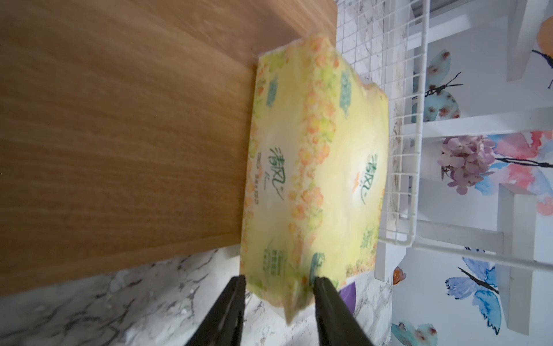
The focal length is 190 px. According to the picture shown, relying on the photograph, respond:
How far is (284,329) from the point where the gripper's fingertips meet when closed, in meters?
0.098

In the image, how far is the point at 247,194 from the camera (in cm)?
10.7

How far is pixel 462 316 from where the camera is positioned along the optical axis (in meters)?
0.391

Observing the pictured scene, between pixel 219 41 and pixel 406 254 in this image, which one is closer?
pixel 219 41

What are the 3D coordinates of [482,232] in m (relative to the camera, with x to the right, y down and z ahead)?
(0.295, 0.076, 0.282)

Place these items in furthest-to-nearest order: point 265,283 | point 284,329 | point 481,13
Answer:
1. point 481,13
2. point 284,329
3. point 265,283

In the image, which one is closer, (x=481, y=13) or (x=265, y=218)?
(x=265, y=218)

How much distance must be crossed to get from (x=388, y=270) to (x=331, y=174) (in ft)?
1.092

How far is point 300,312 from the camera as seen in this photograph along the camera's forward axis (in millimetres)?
88

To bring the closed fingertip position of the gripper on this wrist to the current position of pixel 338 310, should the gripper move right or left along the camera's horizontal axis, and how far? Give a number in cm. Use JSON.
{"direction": "right", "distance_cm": 2.1}

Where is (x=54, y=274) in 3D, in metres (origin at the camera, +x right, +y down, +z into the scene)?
(-0.071, 0.029, 0.061)

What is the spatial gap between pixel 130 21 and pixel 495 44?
0.577m

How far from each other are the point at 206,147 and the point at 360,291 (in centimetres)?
29.7

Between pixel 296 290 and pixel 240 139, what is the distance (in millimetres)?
76

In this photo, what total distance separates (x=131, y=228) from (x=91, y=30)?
65 millimetres

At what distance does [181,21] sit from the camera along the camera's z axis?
0.084m

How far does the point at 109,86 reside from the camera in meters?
0.068

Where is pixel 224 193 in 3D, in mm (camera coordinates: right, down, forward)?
(-29, 8, 103)

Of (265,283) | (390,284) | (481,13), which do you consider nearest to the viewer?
(265,283)

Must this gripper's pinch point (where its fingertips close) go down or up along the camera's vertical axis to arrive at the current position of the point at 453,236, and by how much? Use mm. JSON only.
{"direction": "down", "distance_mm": 37}

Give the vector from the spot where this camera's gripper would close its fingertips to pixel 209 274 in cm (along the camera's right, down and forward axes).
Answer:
(-4.0, 0.2, 1.7)

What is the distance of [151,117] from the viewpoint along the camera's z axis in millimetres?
78

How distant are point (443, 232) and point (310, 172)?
35.1 centimetres

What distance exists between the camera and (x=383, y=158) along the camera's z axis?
0.130m

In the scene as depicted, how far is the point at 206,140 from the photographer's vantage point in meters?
0.094

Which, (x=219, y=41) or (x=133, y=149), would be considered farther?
(x=219, y=41)

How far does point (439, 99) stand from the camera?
42.1 cm
